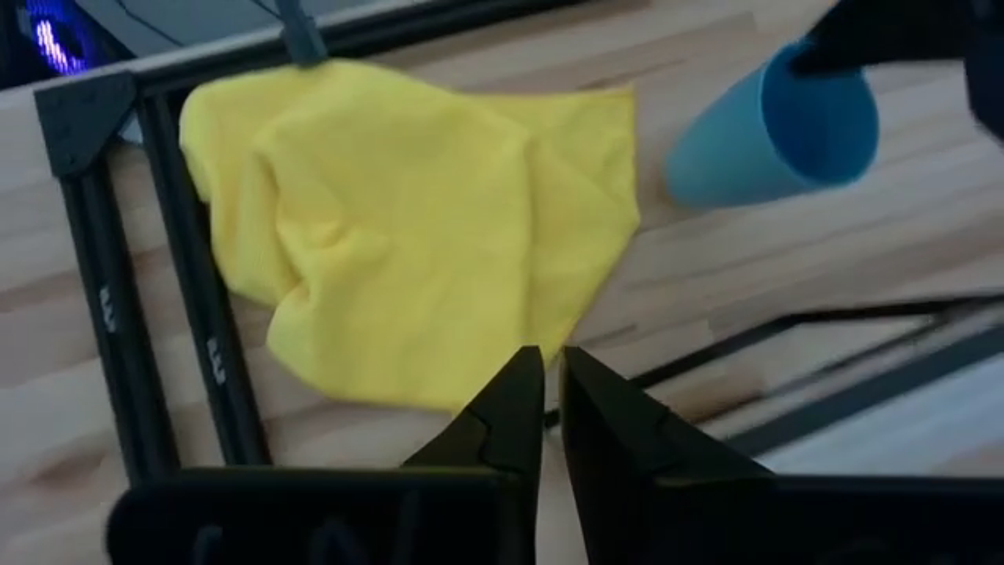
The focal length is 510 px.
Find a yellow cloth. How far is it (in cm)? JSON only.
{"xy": [424, 209], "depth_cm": 34.4}
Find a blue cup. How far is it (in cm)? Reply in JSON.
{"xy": [786, 110], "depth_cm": 28.2}
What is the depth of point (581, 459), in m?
0.087
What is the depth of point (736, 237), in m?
0.368
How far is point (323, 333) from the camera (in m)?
0.307
